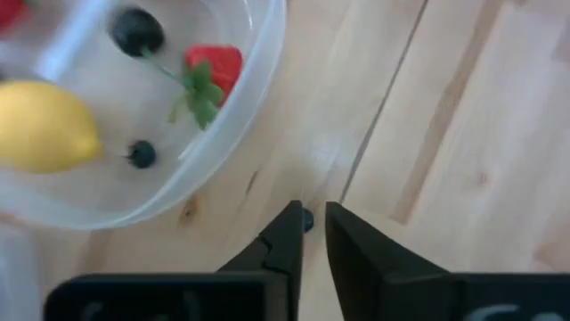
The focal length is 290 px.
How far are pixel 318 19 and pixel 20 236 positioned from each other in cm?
22.4

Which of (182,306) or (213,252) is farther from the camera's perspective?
(213,252)

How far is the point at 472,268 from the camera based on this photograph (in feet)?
0.72

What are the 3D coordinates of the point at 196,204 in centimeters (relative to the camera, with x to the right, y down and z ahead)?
(-6.4, 2.9, 20.1)

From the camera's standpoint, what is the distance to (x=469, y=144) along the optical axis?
21.1 centimetres

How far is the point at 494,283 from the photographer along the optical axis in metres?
0.04

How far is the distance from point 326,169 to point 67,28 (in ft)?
0.60

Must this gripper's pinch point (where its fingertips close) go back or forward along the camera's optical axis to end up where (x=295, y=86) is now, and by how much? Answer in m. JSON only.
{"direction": "forward", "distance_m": 0.072}

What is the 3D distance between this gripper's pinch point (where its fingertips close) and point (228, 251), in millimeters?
111

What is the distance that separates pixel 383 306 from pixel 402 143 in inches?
6.57

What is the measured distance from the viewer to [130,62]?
18.9 centimetres

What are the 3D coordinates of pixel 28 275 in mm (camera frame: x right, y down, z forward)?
(-153, 66, 168)

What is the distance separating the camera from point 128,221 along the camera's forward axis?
0.19m

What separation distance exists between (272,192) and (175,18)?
4.91 inches

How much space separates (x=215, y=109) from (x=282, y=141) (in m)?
0.05

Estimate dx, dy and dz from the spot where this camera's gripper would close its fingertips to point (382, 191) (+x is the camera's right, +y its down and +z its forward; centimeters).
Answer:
(5.8, 0.1, 9.8)

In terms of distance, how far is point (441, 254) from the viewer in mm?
216

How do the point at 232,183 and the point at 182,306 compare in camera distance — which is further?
the point at 232,183

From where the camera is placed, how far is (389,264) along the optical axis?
61 millimetres

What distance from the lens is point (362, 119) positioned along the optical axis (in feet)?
0.64

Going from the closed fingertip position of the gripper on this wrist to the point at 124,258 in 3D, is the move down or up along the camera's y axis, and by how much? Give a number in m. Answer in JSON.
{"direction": "down", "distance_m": 0.046}

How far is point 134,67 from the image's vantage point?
7.48 inches

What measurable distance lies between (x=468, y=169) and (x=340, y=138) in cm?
10.2

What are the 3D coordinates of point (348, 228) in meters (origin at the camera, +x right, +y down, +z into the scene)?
(0.017, 0.018, 0.081)
